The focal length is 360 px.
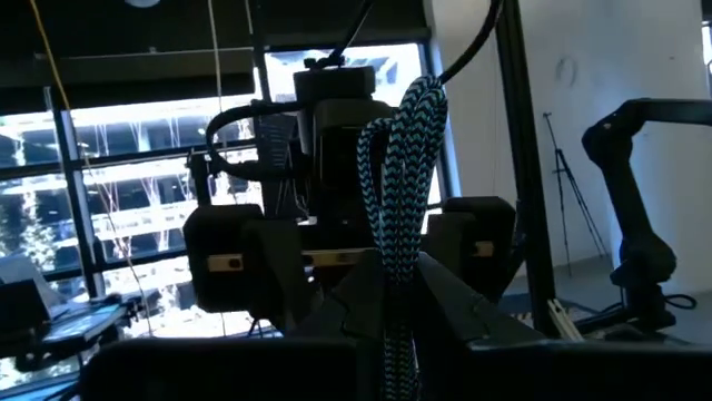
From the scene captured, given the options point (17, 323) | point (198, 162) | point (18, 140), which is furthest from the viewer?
point (18, 140)

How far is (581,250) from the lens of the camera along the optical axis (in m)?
3.37

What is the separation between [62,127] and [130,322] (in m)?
1.70

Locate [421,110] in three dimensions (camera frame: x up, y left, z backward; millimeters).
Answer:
(23, -16, -91)

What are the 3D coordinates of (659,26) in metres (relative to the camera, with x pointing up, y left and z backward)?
(1.251, -2.111, -2.512)

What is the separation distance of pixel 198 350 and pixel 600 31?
11.606 feet

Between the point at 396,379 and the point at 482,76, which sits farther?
the point at 482,76

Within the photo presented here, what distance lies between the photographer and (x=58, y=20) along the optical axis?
2.50 metres

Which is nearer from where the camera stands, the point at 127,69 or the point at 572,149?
the point at 127,69

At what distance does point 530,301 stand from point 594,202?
3.12 meters

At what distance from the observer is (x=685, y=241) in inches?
101.23

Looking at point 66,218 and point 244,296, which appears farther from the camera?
point 66,218

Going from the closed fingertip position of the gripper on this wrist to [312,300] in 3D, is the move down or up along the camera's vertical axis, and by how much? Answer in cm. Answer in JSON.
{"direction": "down", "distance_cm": 2.3}

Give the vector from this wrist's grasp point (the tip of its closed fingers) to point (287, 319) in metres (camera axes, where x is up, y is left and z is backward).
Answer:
(-0.030, 0.041, -0.043)

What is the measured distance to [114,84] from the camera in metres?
2.65

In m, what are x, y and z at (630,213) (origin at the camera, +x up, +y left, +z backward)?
(-0.018, -0.534, -0.703)

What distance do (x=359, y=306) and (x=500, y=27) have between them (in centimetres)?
66.1

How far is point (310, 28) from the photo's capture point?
2908 millimetres

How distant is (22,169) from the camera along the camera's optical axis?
2.62 metres

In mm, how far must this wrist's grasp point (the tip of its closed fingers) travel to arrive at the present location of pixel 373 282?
28

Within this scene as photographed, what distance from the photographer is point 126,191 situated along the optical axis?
274.0 cm

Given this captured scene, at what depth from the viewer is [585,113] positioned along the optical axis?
2887 mm

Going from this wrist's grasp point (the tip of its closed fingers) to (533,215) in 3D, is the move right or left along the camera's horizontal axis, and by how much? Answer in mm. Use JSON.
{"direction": "right", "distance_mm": 289}

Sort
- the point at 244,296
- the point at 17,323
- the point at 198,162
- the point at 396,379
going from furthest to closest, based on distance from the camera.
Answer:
the point at 17,323
the point at 198,162
the point at 244,296
the point at 396,379

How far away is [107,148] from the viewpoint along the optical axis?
2.70m

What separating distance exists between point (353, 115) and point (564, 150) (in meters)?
3.39

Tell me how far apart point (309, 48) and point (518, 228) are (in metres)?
2.72
